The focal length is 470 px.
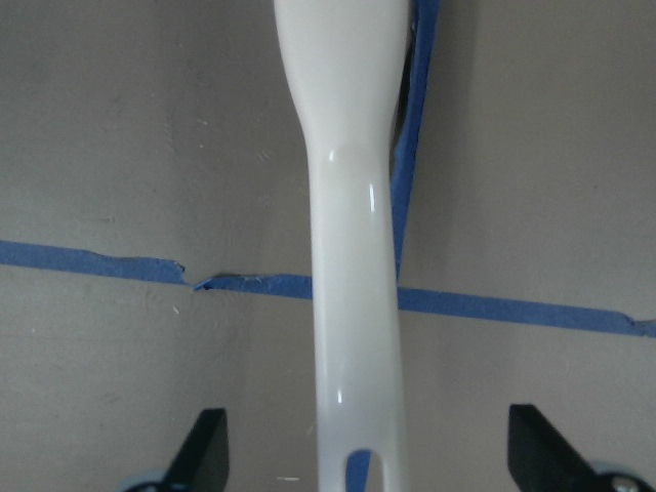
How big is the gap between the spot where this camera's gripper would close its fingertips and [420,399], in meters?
0.056

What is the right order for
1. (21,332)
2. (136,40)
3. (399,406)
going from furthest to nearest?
1. (21,332)
2. (136,40)
3. (399,406)

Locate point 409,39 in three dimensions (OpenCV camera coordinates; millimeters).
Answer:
(29, -77, 179)

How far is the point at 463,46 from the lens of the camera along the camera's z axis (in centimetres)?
18.1

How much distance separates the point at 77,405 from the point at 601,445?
23.4 centimetres

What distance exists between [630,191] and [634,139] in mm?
20

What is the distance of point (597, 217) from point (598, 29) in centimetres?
7.3

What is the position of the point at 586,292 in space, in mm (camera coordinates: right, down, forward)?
(107, 21, 201)

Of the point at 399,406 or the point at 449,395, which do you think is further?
the point at 449,395

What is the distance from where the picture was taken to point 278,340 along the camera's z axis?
7.97 inches

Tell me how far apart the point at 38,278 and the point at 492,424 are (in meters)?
0.205

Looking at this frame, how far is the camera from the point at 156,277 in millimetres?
197

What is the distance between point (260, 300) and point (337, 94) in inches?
3.94

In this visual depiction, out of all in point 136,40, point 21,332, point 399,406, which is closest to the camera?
point 399,406

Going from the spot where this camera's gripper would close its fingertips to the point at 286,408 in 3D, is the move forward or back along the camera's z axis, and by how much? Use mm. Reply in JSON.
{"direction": "forward", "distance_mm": 49}

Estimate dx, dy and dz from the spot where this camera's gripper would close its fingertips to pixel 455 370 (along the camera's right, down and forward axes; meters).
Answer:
(0.042, -0.005, 0.046)

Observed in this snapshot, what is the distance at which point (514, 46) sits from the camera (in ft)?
0.595

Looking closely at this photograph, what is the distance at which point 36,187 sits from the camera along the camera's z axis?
0.189 meters

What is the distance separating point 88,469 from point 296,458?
94 millimetres

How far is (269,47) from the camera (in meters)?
0.181

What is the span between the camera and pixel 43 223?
19.2cm

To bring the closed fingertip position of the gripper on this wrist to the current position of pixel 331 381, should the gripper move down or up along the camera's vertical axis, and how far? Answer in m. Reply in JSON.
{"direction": "up", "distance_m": 0.024}

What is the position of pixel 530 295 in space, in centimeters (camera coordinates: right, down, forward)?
(8.3, 2.2, 20.0)

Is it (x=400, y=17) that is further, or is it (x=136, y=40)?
(x=136, y=40)

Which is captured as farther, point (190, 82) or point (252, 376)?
point (252, 376)

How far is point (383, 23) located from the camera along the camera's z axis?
0.418 feet

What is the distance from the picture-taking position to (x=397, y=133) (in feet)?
0.610
